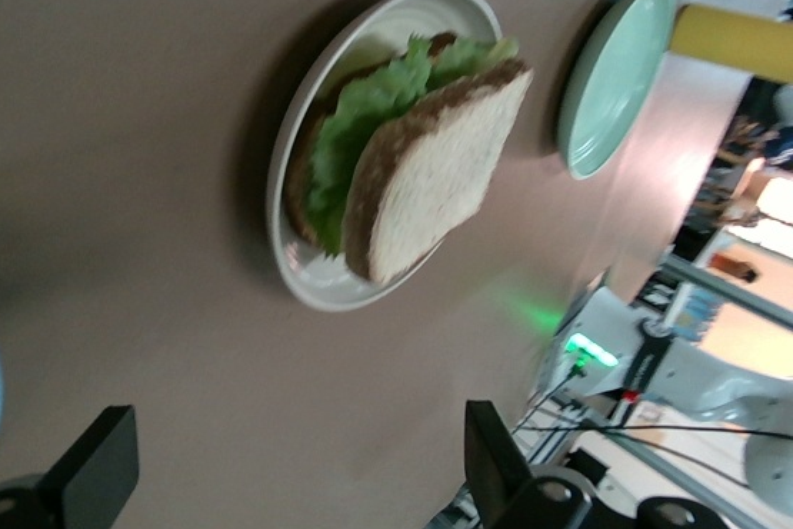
Estimate how much forward motion is left before the fingertips draw level with the top bread slice at (429, 162). Report lengths in meters.
approximately 0.110 metres

how much to nudge the hand left or right for the top bread slice at (429, 162)
Report lengths in meters.
right: 0.053 metres

How far from the tips of my gripper is the sandwich at (397, 149), in meters?
approximately 0.125 metres

